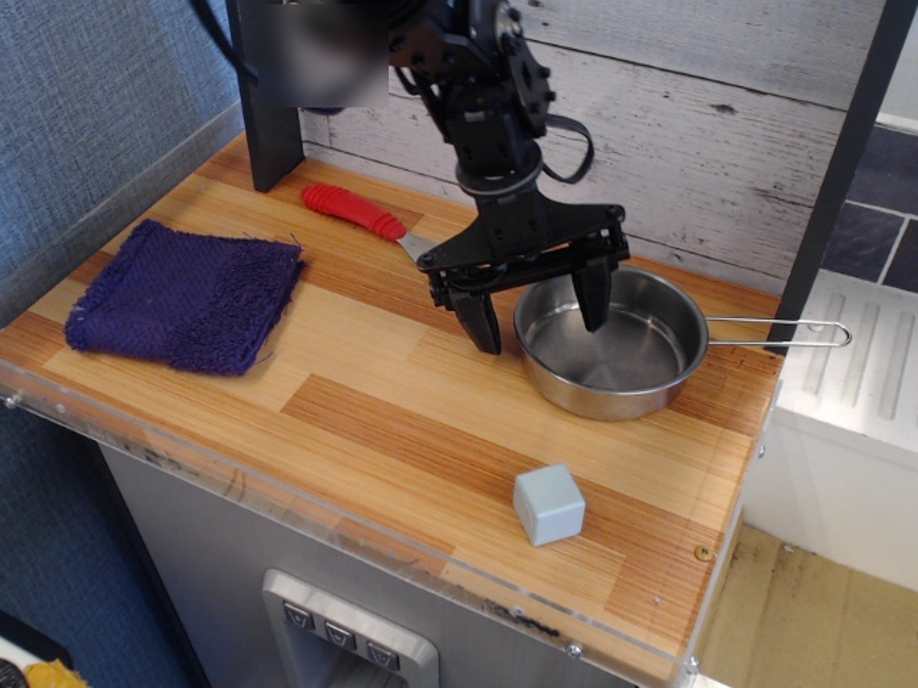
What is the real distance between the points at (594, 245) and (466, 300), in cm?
6.8
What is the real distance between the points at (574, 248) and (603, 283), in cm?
2.2
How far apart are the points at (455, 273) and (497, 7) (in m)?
0.146
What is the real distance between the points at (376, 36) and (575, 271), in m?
0.187
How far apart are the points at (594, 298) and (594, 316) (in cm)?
1.3
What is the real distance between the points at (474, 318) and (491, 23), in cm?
16.4
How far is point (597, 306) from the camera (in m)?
0.445
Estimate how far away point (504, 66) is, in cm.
33.2
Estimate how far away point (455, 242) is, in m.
0.434
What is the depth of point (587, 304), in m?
0.443
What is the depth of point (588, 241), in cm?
42.6
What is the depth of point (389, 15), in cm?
26.6
